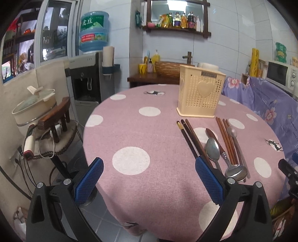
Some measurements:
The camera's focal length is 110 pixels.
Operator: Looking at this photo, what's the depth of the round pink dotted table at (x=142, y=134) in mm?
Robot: ~269 mm
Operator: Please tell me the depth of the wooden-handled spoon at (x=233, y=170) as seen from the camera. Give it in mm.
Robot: ~160 mm
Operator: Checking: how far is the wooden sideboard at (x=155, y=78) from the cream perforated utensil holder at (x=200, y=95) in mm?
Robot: ~672 mm
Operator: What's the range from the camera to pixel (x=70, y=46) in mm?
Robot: ~683 mm
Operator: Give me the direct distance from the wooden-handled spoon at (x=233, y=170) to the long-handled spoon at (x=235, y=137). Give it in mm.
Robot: ~121 mm
